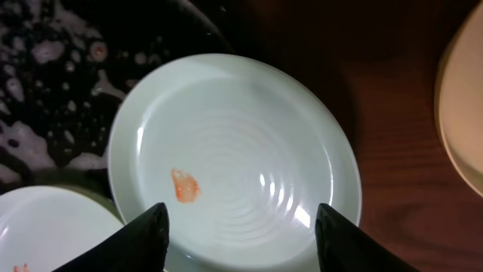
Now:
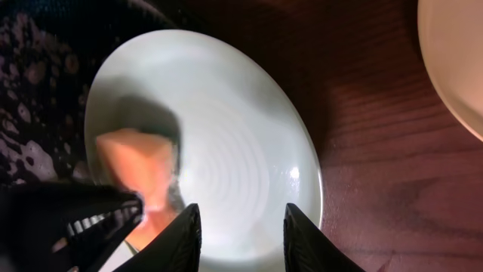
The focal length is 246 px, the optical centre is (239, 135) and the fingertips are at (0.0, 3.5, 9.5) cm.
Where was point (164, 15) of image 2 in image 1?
[217, 28]
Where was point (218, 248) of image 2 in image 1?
[228, 254]
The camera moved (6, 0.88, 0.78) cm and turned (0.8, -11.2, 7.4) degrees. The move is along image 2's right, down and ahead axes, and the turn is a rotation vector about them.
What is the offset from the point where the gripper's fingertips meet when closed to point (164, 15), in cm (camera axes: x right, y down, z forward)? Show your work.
Match in image 1: (217, 28)
Lens distortion: small
Corrected for the turn = (217, 28) rotated by (-0.8, 11.2, -7.4) degrees = (252, 33)
Shift in x = 252 - 164 = 88 px
Pixels from centre = 252 - 239 = 13 px
Depth = (focal length · move right - pixels from centre · move ahead) / shift = (246 · 6 - 13 · 0.78) / 88 = (1476 - 10.14) / 88 = 1465.86 / 88 = 16.7 cm
Right of the camera = (x - centre x) · depth / focal length = (164 - 239) · 16.7 / 246 = -5.1 cm
Down from the camera = (y - centre y) · depth / focal length = (15 - 135) · 16.7 / 246 = -8.1 cm
From the fingertips = (right, down, depth) - fingertips = (-5.1, -8.1, 16.7) - (0.0, 3.5, 9.5) = (-5.1, -11.6, 7.2) cm
Between the fingers? no
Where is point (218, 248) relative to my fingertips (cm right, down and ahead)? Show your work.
Match in image 1: (228, 254)
Lens distortion: small
Corrected for the turn = (228, 254) rotated by (-0.8, 11.2, -7.4) degrees = (292, 258)
Shift in x = 292 - 218 = 74 px
Pixels from centre = 292 - 239 = 53 px
Depth = (focal length · move right - pixels from centre · move ahead) / shift = (246 · 6 - 53 · 0.78) / 74 = (1476 - 41.34) / 74 = 1434.66 / 74 = 19.4 cm
Right of the camera = (x - centre x) · depth / focal length = (218 - 239) · 19.4 / 246 = -1.7 cm
Down from the camera = (y - centre y) · depth / focal length = (248 - 135) · 19.4 / 246 = 8.9 cm
From the fingertips = (right, down, depth) - fingertips = (-1.7, 8.9, 19.4) - (0.0, 3.5, 9.5) = (-1.7, 5.4, 9.9) cm
Between the fingers? no
